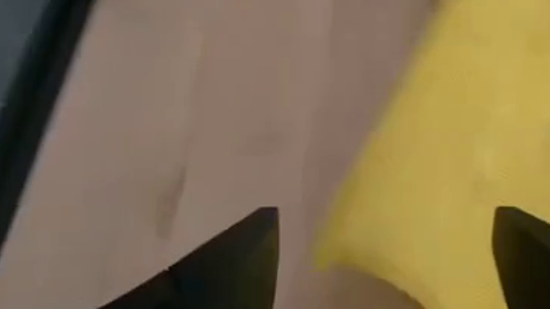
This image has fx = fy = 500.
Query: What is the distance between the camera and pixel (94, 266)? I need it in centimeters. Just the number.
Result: 18.7
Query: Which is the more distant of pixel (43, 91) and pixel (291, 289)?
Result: pixel (43, 91)
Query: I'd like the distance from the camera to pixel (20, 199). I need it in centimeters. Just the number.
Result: 19.9
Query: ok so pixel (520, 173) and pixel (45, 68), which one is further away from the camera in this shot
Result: pixel (45, 68)
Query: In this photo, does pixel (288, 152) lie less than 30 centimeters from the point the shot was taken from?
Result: Yes
